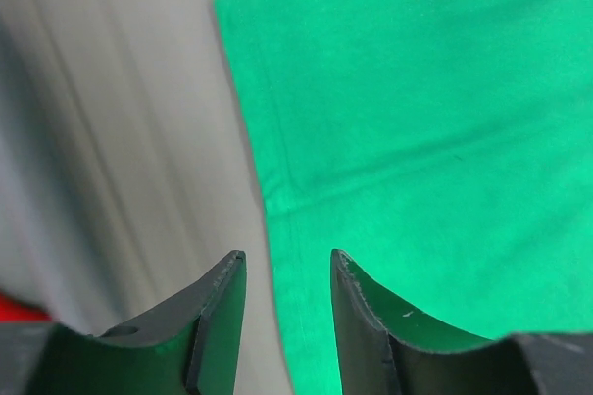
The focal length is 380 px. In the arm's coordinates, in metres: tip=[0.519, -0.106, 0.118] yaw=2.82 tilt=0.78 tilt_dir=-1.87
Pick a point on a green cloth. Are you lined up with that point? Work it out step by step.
Green cloth: pixel (418, 107)
Spot straight below the gripper: (292, 227)
Error right in the image ≈ 0.076 m
Error up in the image ≈ 0.073 m
Image right, in the arm's axes = (cos(yaw), sin(yaw)) = (cos(2.82), sin(2.82)) = (-0.949, 0.316)
Image up, in the arm's axes = (-sin(yaw), cos(yaw)) = (-0.316, -0.949)
Move = error right × image right + error up × image up = 0.076 × (-0.949, 0.316) + 0.073 × (-0.316, -0.949) = (-0.095, -0.045) m
Target = tip + move = (0.519, -0.106) + (-0.095, -0.045) = (0.424, -0.151) m
Length of the move = √((-0.095)² + (-0.045)²) = 0.105 m
Lined up (within 0.02 m)? 0.105 ≥ 0.02, so no
